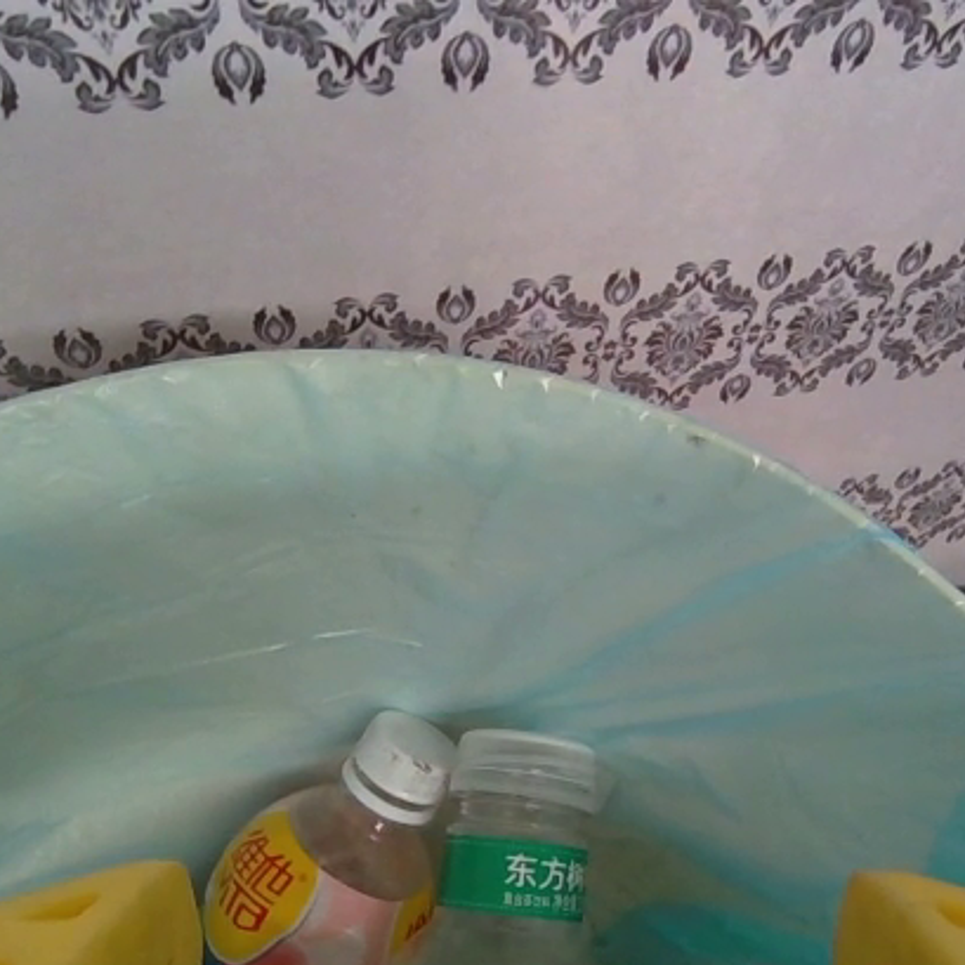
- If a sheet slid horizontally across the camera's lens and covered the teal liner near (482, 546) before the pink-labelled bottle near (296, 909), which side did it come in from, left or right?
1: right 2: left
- 1
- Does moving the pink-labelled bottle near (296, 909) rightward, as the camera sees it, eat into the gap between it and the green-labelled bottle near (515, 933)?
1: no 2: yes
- 2
